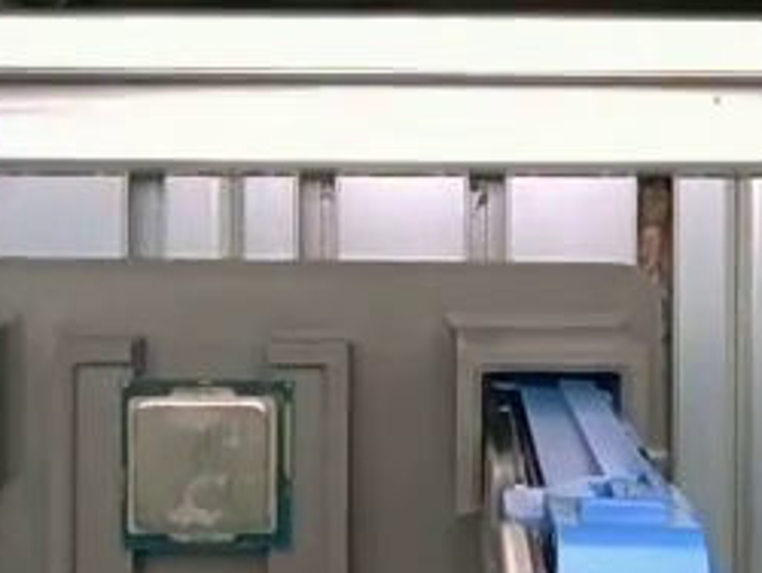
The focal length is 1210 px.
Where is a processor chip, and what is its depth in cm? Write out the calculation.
Position in the image: (205, 486)
Opposite edges: (207, 382), (207, 547)
Size in pixels = 547 − 382 = 165 px
Actual size ≈ 3.6 cm
Distance from the camera = focal length × actual size ÷ size in pixels = 1210 × 3.6 ÷ 165 = 26.4 cm
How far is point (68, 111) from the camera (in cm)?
28.1
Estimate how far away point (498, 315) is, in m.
0.272
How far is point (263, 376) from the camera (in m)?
0.268
